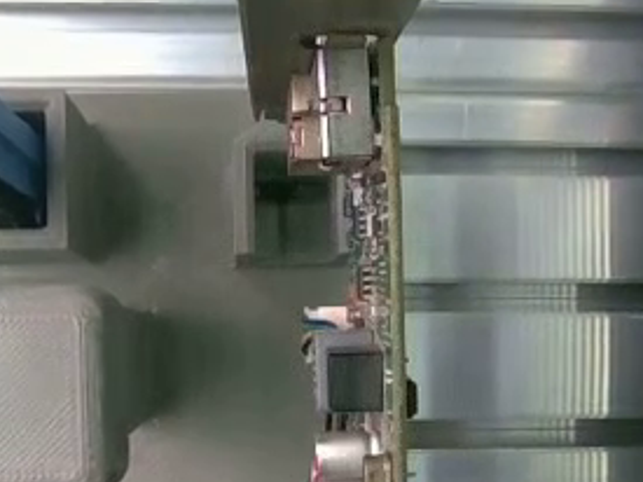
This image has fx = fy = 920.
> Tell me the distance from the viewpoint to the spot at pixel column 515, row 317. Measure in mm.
roughly 270 millimeters
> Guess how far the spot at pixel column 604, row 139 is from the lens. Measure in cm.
roughly 27.7 centimeters
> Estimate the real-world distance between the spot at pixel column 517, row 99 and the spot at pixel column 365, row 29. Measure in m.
roughly 0.166 meters
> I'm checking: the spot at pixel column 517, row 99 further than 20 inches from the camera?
no
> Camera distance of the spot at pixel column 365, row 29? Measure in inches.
roughly 4.7 inches
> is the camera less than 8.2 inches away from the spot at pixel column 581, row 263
no
